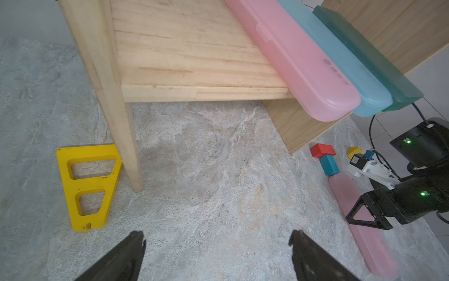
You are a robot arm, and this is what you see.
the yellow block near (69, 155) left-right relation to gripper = Left
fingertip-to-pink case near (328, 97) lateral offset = Right by 10.2cm
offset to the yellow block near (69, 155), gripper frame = Left by 23.6cm, down by 3.4cm, forward by 15.5cm
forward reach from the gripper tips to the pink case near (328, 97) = 8.7cm
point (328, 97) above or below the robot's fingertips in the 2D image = Above
